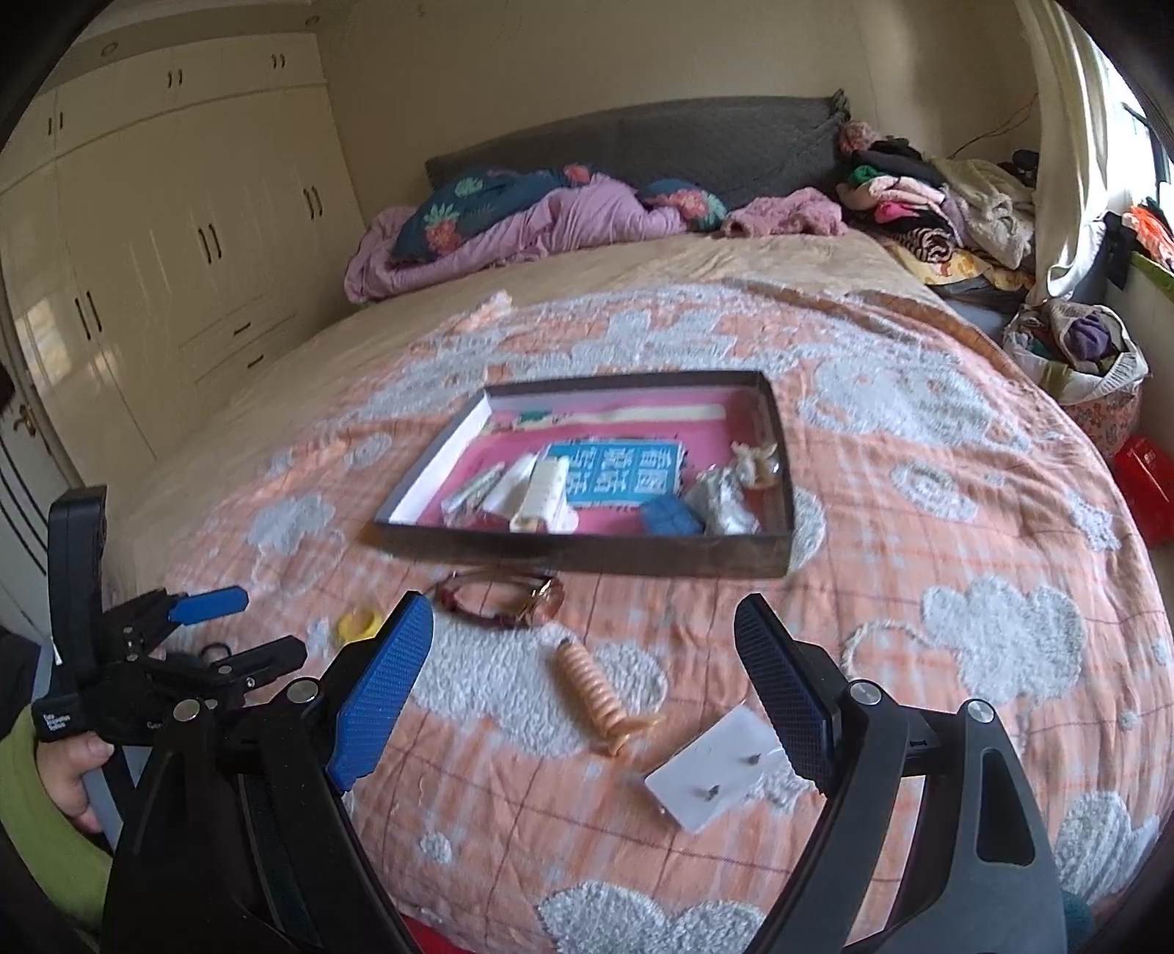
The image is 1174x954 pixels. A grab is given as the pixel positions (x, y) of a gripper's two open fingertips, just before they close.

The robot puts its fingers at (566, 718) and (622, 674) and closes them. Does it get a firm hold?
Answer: Yes

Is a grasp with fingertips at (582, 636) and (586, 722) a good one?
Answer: No

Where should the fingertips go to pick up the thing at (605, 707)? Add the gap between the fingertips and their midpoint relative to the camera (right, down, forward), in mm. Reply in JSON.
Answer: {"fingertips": [[562, 710], [626, 676]], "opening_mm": 41, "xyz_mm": [6, 116, 230]}

